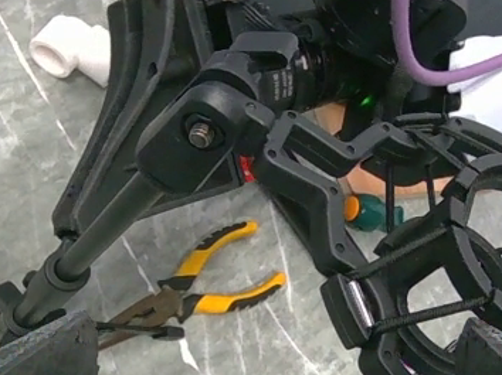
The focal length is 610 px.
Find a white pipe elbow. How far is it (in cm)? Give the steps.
Position in the image: (70, 44)
Edge pixels: (65, 77), (78, 19)
Size in pixels = sqrt((78 - 65)^2 + (77 - 19)^2) = 59 px
True size: about 4.5 cm
Depth = focal length * true size / size in pixels = 610 * 4.5 / 59 = 46.5 cm
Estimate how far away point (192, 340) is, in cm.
45.0
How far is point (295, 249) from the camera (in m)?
0.527
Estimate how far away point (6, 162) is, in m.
0.424
